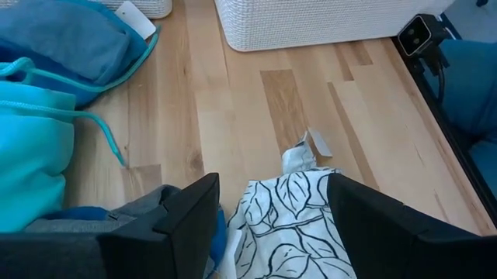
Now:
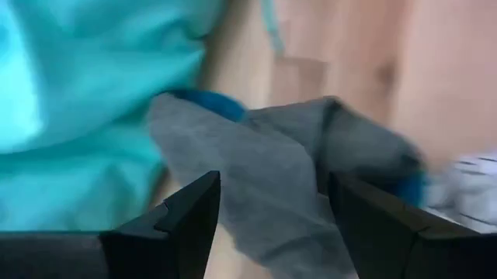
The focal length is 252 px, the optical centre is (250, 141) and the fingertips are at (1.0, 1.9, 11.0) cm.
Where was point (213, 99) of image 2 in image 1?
[81, 211]
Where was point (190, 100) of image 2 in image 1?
[62, 218]
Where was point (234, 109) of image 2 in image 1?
[98, 212]
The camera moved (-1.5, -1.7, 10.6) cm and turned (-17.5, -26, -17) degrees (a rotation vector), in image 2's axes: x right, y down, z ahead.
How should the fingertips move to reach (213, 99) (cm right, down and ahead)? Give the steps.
Same point in image 1: (81, 211)
Lens distortion: small
Corrected for the turn = (81, 211) rotated by (17.5, 26, 17) degrees = (216, 100)
Disparity in x = 216 − 213 = 3 px, too small to triangulate
Depth by eye ≈ 14.8 cm
Right of the camera = (x − centre x) × depth ÷ focal length = (213 − 250) × 14.8 ÷ 252 = -2.2 cm
Down from the camera = (y − centre y) × depth ÷ focal length = (99 − 141) × 14.8 ÷ 252 = -2.5 cm
From the fingertips = (right, down, depth) − fingertips = (-2.2, -2.5, 14.8) − (1.0, 1.9, 11.0) = (-3.2, -4.4, 3.8) cm
Between the fingers? no
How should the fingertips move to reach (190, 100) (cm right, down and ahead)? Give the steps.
Same point in image 1: (62, 218)
Lens distortion: small, but the point shifts too little to triangulate reliably
Depth by eye ≈ 14.9 cm
Right of the camera = (x − centre x) × depth ÷ focal length = (190 − 250) × 14.9 ÷ 252 = -3.5 cm
Down from the camera = (y − centre y) × depth ÷ focal length = (100 − 141) × 14.9 ÷ 252 = -2.4 cm
From the fingertips = (right, down, depth) − fingertips = (-3.5, -2.4, 14.9) − (1.0, 1.9, 11.0) = (-4.5, -4.3, 3.9) cm
Between the fingers? no
